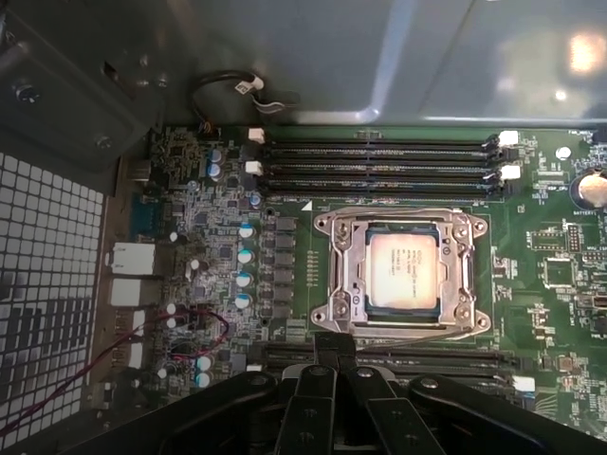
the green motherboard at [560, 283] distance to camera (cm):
21.6
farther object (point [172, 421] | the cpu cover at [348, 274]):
cpu cover at [348, 274]
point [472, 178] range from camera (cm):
22.3
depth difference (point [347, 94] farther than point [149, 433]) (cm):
12.6
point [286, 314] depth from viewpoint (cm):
21.6
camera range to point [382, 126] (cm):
23.5
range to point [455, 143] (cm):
22.7
